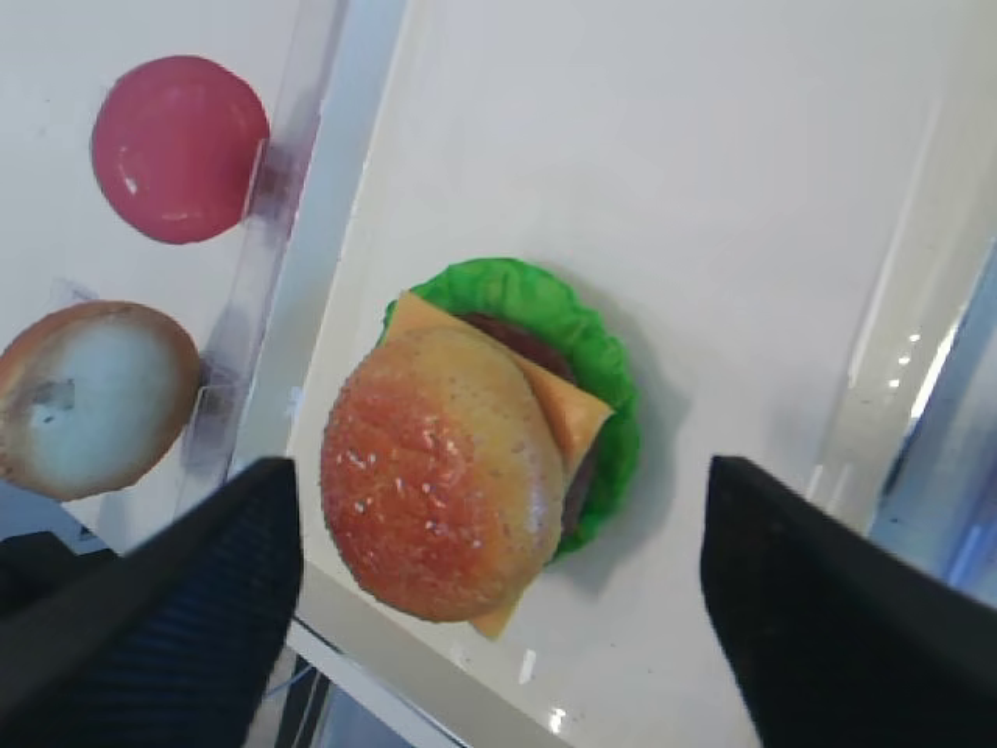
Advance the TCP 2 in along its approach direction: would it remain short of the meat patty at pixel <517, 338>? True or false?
True
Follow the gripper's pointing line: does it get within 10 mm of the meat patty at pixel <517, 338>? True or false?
False
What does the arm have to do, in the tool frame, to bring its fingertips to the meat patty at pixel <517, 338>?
0.3 in right, 0.9 in down and 5.3 in forward
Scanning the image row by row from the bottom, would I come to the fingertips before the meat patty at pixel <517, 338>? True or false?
True
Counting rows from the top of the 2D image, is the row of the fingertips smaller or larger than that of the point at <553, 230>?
Larger
